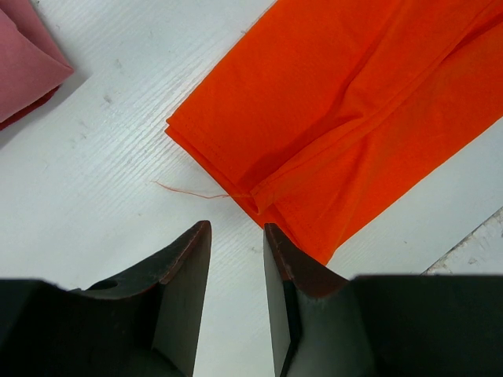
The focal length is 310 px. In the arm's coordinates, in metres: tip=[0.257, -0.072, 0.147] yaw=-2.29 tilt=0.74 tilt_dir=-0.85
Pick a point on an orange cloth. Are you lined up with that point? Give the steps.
Orange cloth: at (343, 98)
Spot straight below the gripper: (226, 191)
Offset right in the picture ≈ 0.099 m
Offset up in the picture ≈ 0.080 m
Picture right, in the arm's axes = (cos(yaw), sin(yaw)) = (cos(-2.29), sin(-2.29)) = (-0.659, -0.752)
Picture up, in the arm's axes = (-sin(yaw), cos(yaw)) = (0.752, -0.659)
Move = offset right × picture right + offset up × picture up = 0.099 × (-0.659, -0.752) + 0.080 × (0.752, -0.659) = (-0.005, -0.127) m
Goal = tip + move = (0.257, -0.072) + (-0.005, -0.127) = (0.252, -0.199) m
Length of the move = √((-0.005)² + (-0.127)²) = 0.127 m
Lined up (within 0.02 m)? 0.127 ≥ 0.02, so no
